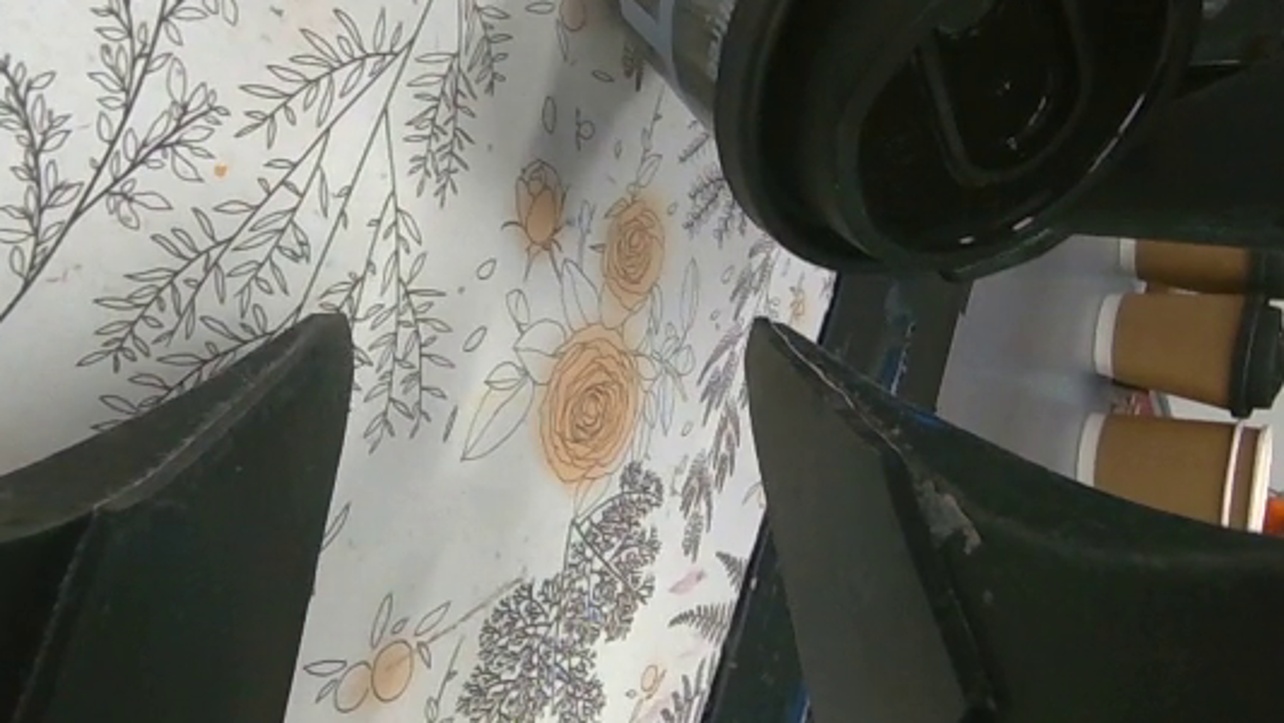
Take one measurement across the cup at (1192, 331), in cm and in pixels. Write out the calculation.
Actual size ≈ 7.1 cm
Edge pixels: (1187, 397), (1196, 296)
Size in pixels = √((1196 − 1187)² + (397 − 296)²) = 101 px
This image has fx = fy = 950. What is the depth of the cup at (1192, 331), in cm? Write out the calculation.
Distance from the camera = focal length × actual size / size in pixels = 950 × 7.1 / 101 = 66.8 cm
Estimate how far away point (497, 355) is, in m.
0.21
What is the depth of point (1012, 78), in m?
0.16
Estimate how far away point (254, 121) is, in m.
0.16
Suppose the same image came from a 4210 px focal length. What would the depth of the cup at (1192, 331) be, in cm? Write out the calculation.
Distance from the camera = focal length × actual size / size in pixels = 4210 × 7.1 / 101 = 296.0 cm
